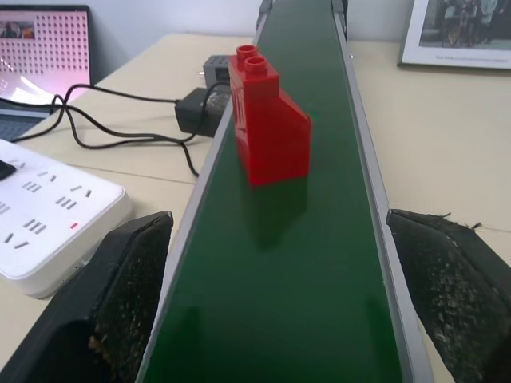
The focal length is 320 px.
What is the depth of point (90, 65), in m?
0.790
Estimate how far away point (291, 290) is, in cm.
12.0
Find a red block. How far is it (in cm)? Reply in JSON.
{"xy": [267, 120], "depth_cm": 14.4}
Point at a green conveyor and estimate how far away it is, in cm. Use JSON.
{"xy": [287, 263], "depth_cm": 12.9}
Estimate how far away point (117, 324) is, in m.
0.062
